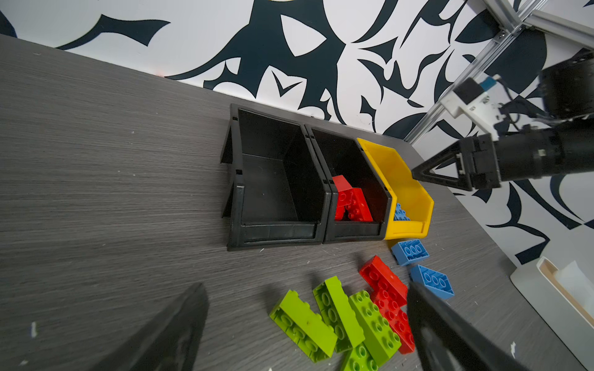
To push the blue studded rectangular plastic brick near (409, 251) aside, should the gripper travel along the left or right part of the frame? right
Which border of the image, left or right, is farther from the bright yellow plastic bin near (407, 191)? left
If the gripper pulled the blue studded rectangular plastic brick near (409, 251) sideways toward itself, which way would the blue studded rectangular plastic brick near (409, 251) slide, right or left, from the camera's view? left
